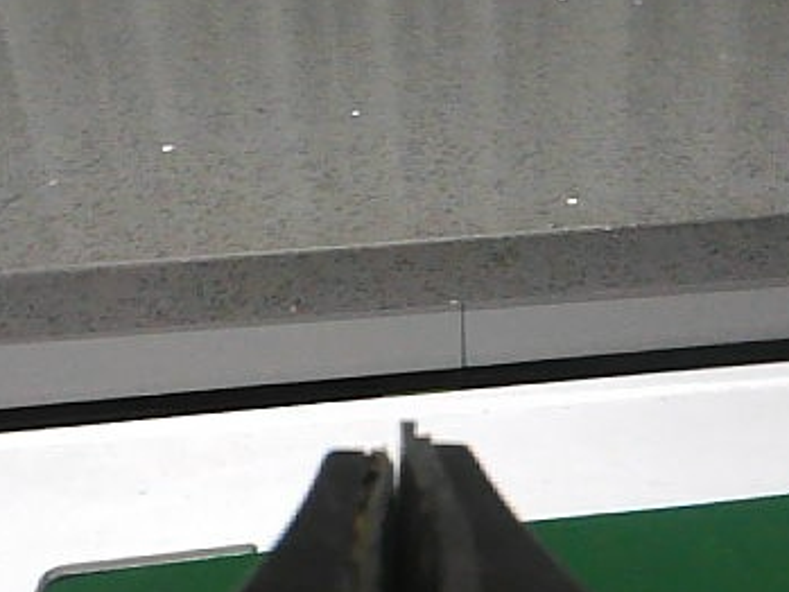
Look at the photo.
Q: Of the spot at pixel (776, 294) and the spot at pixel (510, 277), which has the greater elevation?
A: The spot at pixel (510, 277) is higher.
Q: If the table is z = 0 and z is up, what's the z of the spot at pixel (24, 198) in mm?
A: It's 95 mm up.
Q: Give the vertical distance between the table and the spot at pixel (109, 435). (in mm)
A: It's 0 mm up.
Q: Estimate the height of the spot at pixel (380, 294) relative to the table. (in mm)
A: Its height is 64 mm.
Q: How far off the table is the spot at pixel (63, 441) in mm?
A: Its height is 0 mm.
